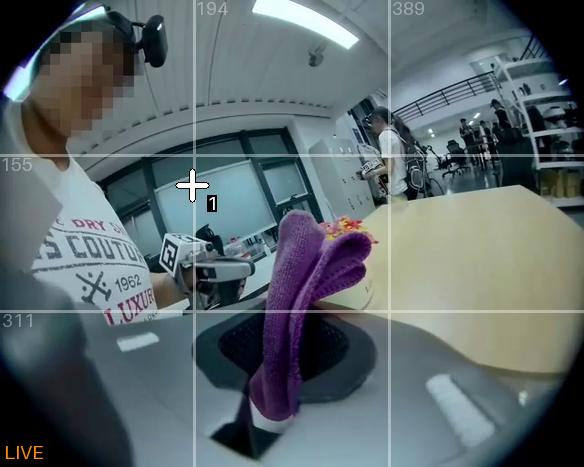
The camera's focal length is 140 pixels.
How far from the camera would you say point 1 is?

Point 1 sits about 6.3 feet away.

